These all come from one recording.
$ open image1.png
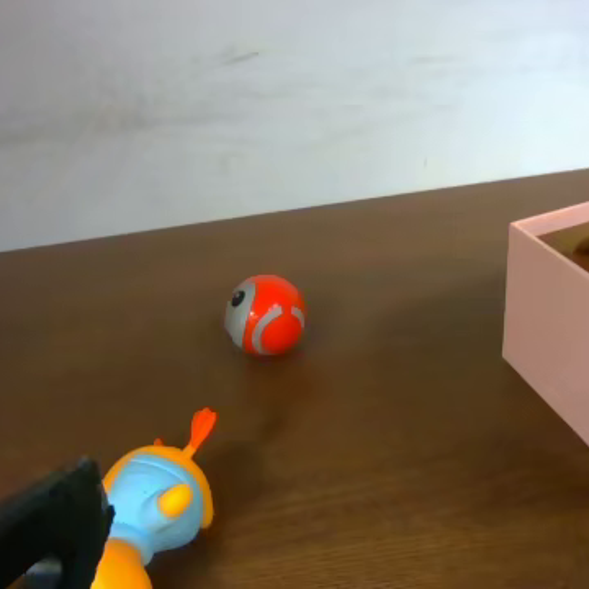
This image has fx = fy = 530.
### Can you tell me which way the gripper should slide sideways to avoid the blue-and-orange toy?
right

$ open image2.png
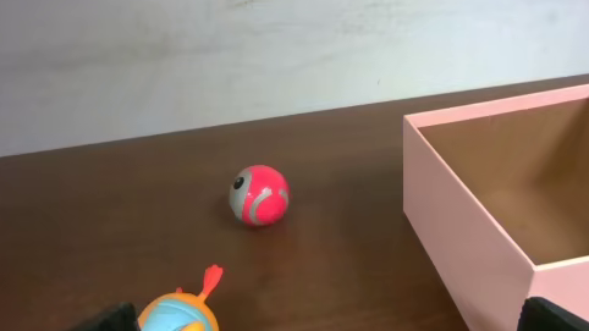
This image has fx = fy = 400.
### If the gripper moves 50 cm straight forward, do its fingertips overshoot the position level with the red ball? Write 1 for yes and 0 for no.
1

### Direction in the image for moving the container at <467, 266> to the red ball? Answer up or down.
up

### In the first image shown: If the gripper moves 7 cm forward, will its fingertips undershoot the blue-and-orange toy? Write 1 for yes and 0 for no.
1

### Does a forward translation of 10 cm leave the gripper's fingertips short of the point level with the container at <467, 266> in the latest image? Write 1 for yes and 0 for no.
1

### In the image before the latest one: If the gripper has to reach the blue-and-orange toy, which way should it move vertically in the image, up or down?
down

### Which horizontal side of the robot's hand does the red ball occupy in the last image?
left

